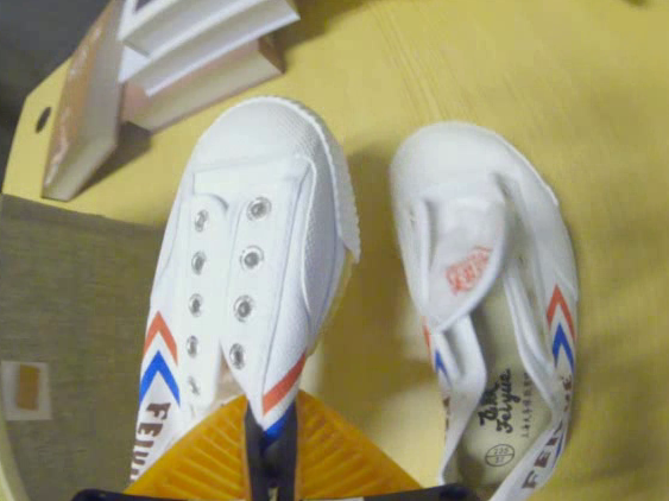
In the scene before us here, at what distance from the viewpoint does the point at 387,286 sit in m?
0.231

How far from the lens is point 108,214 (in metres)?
0.352

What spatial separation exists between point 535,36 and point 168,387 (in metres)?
0.339

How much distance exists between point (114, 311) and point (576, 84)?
360 millimetres

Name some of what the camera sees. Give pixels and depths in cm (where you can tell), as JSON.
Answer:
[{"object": "storage box", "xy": [42, 337], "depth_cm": 16.9}, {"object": "white canvas shoe", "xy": [256, 230]}]

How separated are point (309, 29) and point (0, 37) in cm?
74.4

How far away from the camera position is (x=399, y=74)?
0.260 metres

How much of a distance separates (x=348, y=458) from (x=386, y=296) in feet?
0.468

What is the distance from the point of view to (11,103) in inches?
25.79

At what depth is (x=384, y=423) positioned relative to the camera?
211mm

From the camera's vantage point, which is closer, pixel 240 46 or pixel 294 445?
pixel 294 445

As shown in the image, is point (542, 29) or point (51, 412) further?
point (542, 29)

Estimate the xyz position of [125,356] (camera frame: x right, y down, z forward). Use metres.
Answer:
(-0.138, 0.084, 0.226)

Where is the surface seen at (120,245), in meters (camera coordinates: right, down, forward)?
(-0.149, -0.004, 0.244)

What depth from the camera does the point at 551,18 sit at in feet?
0.705

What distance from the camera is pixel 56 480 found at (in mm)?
142

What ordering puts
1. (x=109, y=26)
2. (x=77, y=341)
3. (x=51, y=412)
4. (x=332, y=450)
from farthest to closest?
(x=109, y=26)
(x=77, y=341)
(x=51, y=412)
(x=332, y=450)

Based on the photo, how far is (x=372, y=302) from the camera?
0.233 meters
